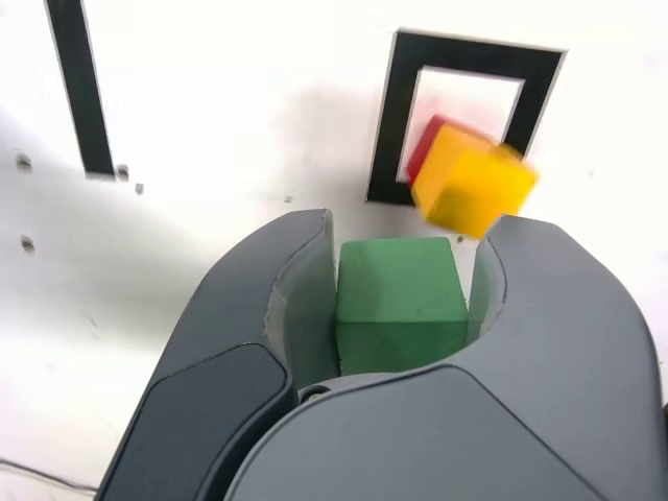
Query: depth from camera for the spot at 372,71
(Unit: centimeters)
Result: 23.5 centimeters
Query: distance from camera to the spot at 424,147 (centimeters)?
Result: 25.0 centimeters
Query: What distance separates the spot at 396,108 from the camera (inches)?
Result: 9.7 inches
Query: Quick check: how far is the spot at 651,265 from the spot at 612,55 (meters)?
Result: 0.167 meters
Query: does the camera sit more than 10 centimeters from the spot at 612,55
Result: yes
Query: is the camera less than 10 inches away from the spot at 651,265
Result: no
